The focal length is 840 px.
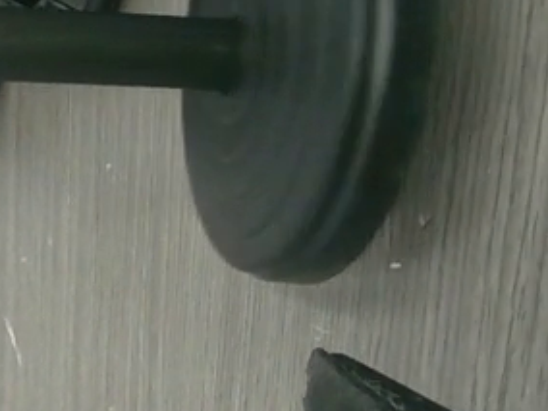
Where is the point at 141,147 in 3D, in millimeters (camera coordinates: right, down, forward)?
(-48, -21, 305)

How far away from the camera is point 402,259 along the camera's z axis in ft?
0.763

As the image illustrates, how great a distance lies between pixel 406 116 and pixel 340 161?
0.050 ft

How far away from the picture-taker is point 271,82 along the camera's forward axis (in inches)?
8.01

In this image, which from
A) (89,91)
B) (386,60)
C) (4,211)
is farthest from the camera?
(4,211)

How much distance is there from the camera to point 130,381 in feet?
1.035

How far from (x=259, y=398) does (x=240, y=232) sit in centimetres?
7.7

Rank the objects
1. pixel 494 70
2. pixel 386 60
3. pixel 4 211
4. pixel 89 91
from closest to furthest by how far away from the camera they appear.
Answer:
pixel 386 60 → pixel 494 70 → pixel 89 91 → pixel 4 211

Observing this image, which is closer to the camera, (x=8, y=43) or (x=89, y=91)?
(x=8, y=43)

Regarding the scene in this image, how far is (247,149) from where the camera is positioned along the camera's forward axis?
212 mm

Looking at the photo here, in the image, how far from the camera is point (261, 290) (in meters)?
0.268

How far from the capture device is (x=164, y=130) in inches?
11.62

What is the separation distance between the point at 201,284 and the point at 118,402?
7.1cm

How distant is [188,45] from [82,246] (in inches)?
5.99

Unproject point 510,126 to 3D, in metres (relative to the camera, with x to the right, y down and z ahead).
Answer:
(0.052, -0.018, 0.211)

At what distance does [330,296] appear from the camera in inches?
9.78

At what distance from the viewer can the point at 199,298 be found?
0.942ft

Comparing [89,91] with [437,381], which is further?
[89,91]

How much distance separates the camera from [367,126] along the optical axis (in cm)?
18.0

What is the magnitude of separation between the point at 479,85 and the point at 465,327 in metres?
0.058

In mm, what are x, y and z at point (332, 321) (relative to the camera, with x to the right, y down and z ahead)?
(16, 33, 248)

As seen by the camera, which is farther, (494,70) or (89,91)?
(89,91)

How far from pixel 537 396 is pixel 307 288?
0.231 feet
